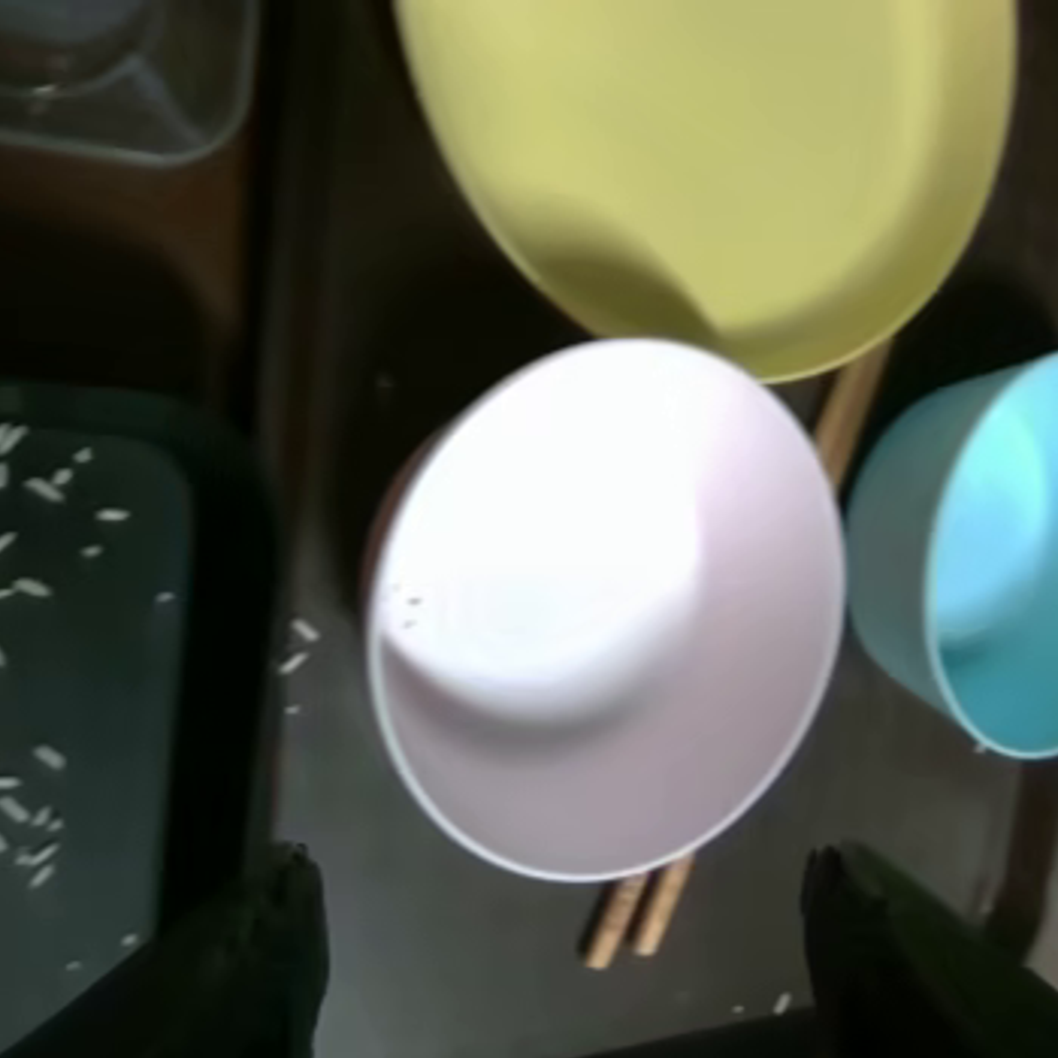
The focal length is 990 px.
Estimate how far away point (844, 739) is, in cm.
31.5
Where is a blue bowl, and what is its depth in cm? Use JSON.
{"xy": [1023, 494], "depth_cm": 32.8}
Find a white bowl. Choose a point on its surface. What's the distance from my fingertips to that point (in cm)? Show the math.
Where the fingertips would meet: at (548, 894), depth ≈ 9.5 cm
White bowl: at (606, 587), depth ≈ 25.9 cm
Ahead = object depth - fingertip depth = 25.9 - 9.5 = 16.4 cm
Right of the fingertips ≈ 1.4 cm
Down from the fingertips ≈ -2.3 cm
Distance = √(ahead² + right² + down²) = √(16.4² + 1.4² + (-2.3)²) = 16.6 cm
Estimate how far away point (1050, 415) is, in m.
0.31
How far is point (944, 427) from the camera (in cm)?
26.7
